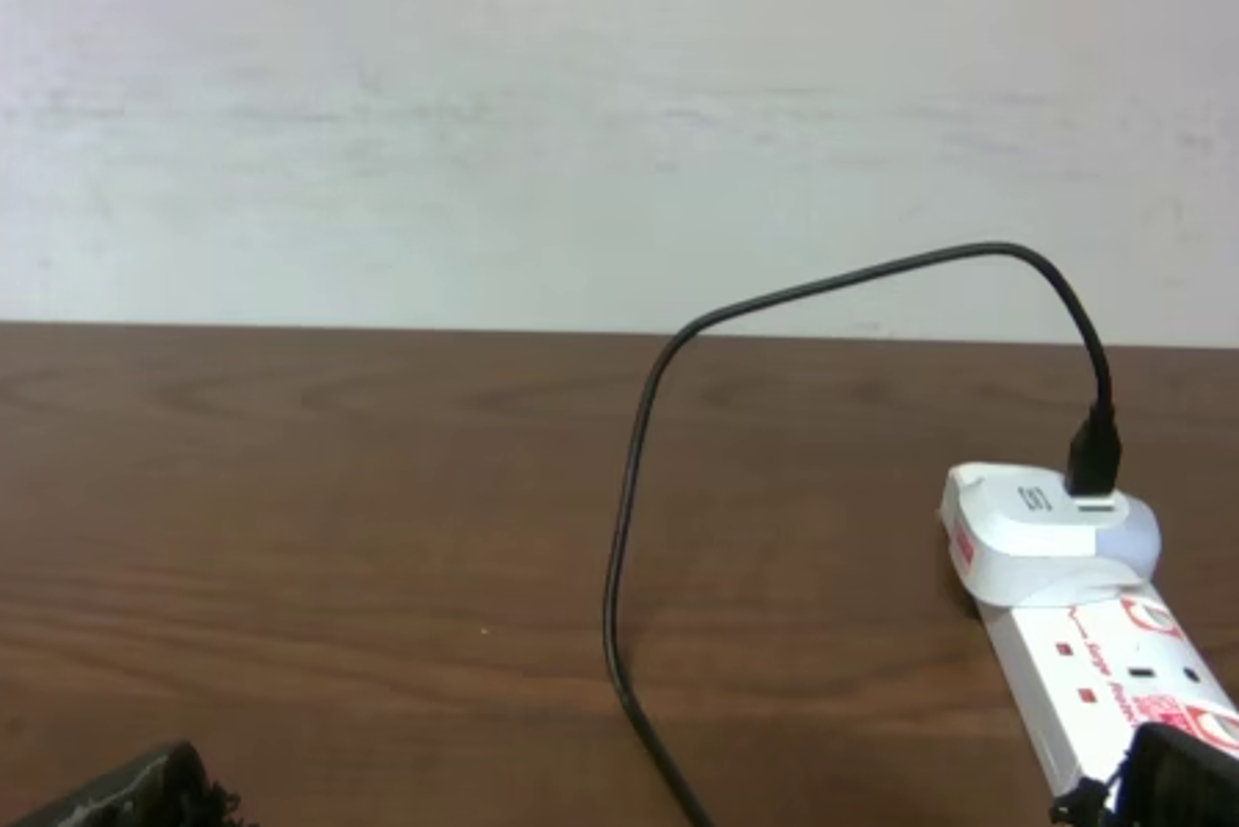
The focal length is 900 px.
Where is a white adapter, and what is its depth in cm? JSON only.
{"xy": [1052, 554], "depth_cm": 31.6}
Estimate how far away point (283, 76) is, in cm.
54.3
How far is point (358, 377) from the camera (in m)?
0.554
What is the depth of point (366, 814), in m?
0.285
